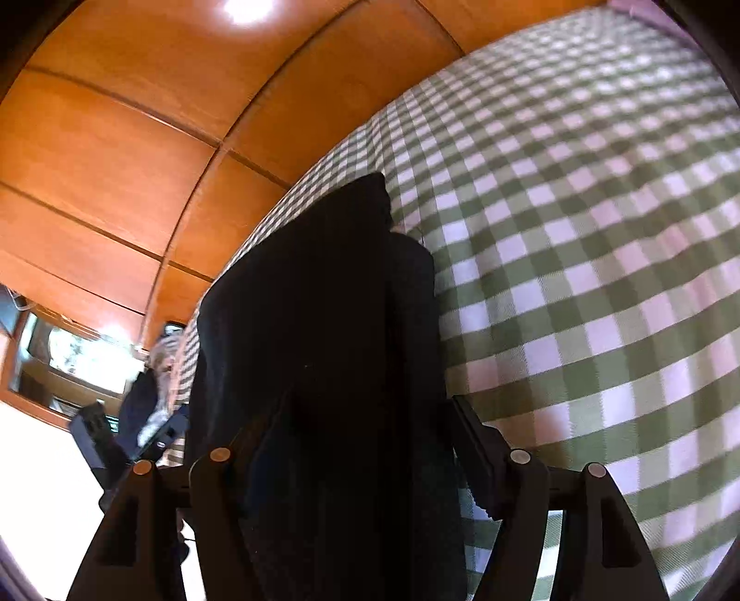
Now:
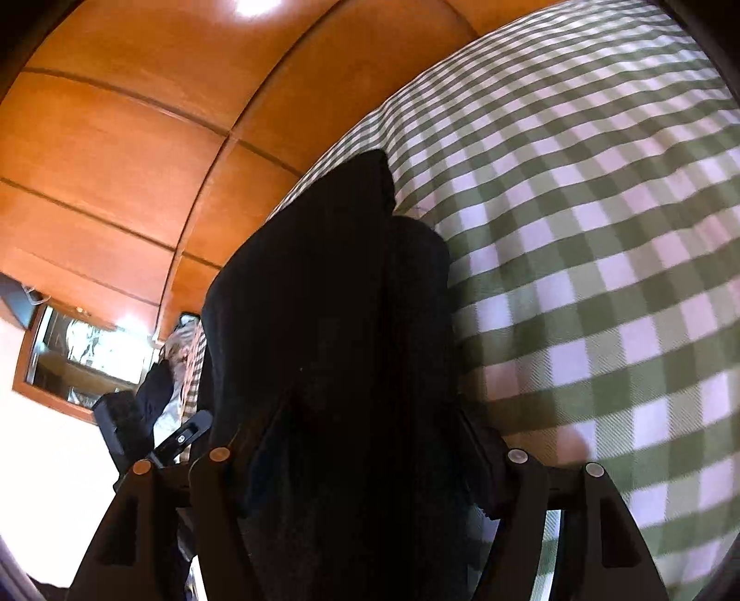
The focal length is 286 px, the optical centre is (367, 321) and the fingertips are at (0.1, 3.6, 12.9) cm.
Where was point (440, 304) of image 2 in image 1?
[427, 312]
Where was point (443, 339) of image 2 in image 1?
[431, 343]
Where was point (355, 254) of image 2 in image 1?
[354, 270]
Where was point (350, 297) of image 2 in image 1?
[350, 311]
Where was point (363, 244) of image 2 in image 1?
[360, 261]
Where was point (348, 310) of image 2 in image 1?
[349, 322]
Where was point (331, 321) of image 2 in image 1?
[333, 333]
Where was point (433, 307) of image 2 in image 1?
[422, 315]
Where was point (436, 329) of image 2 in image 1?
[428, 334]
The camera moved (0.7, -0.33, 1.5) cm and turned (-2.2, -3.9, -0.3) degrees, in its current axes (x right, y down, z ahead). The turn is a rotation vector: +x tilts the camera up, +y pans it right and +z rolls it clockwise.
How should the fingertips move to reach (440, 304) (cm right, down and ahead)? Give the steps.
In image 1: (427, 312)
Lens distortion: small
With the camera's turn undone = (427, 312) rotated by (2.2, 3.9, 0.3) degrees = (448, 301)
Disparity in x = 448 − 440 = 8 px, too small to triangulate
Estimated depth ≈ 11.5 cm
Right of the camera = (x − centre x) × depth ÷ focal length = (440 − 367) × 11.5 ÷ 286 = 2.9 cm
Down from the camera = (y − centre y) × depth ÷ focal length = (304 − 321) × 11.5 ÷ 286 = -0.7 cm
Offset = (right, down, depth) − fingertips = (2.9, -0.7, 11.5) − (0.1, 3.6, 12.9) = (2.8, -4.3, -1.4) cm
Is that point where the fingertips would close? no
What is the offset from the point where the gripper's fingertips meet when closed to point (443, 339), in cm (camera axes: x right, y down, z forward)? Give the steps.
In image 1: (431, 343)
Lens distortion: small
With the camera's turn undone = (431, 343) rotated by (2.2, 3.9, 0.3) degrees = (452, 333)
Disparity in x = 452 − 443 = 9 px, too small to triangulate
Estimated depth ≈ 10.9 cm
Right of the camera = (x − centre x) × depth ÷ focal length = (443 − 367) × 10.9 ÷ 286 = 2.9 cm
Down from the camera = (y − centre y) × depth ÷ focal length = (339 − 321) × 10.9 ÷ 286 = 0.7 cm
Offset = (right, down, depth) − fingertips = (2.9, 0.7, 10.9) − (0.1, 3.6, 12.9) = (2.8, -2.9, -2.0) cm
Is that point where the fingertips would close? no
